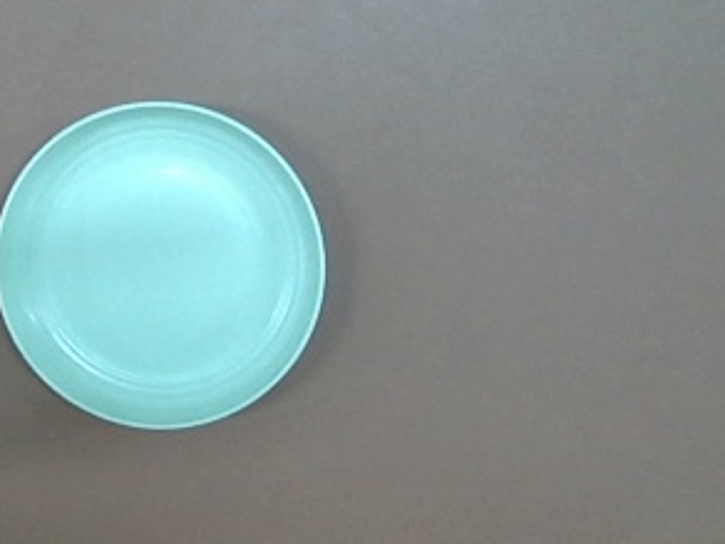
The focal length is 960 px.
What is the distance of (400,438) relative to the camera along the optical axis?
0.626 metres

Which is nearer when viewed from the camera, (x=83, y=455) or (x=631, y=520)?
(x=83, y=455)

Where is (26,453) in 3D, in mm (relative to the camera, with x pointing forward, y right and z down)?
(592, -218, 117)

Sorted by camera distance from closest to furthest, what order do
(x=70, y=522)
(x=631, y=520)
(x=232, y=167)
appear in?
(x=232, y=167) → (x=70, y=522) → (x=631, y=520)

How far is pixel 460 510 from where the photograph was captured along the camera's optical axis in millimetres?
641

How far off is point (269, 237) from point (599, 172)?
0.204 metres

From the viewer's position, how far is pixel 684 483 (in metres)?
0.659

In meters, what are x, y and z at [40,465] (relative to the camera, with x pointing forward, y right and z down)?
(0.595, -0.209, 0.126)

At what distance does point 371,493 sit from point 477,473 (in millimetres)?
71

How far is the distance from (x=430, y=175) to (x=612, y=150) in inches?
4.33

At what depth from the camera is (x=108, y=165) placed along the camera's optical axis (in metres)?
0.559

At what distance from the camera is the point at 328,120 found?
583 millimetres

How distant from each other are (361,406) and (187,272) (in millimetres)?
142

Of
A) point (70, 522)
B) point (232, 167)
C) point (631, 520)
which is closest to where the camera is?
point (232, 167)

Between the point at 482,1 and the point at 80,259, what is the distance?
28.0 cm

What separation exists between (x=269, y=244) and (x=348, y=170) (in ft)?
0.216

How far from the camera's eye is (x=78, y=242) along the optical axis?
0.564 meters

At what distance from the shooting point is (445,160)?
1.960ft

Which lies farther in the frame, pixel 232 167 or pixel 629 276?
pixel 629 276

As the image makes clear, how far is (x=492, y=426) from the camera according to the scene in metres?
0.633

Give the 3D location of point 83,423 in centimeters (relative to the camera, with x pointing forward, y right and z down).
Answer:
(59.5, -18.0, 9.7)

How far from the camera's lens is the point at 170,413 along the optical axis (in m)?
0.583

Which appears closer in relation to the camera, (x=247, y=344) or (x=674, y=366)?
(x=247, y=344)
